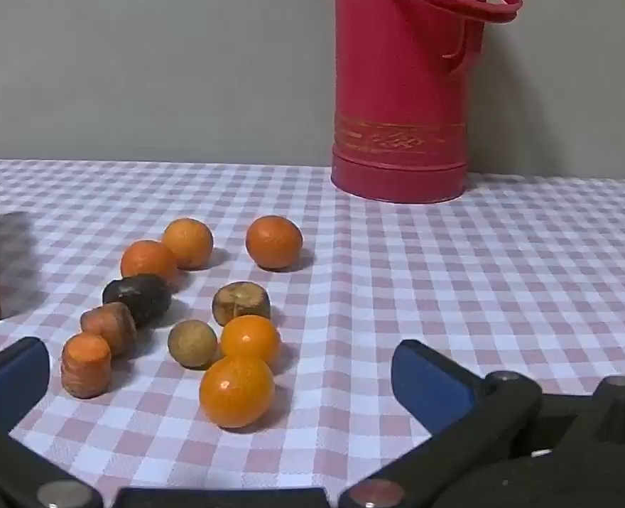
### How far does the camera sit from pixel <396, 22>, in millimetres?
Roughly 468 millimeters.

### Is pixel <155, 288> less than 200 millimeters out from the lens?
No.

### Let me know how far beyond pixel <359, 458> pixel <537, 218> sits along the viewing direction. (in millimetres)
Roughly 281 millimeters.

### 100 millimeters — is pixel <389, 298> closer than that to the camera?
No.

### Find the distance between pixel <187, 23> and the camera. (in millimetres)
Roughly 619 millimeters.

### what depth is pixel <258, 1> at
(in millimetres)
Roughly 603 millimeters.

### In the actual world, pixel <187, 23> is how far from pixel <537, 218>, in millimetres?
Roughly 479 millimeters.

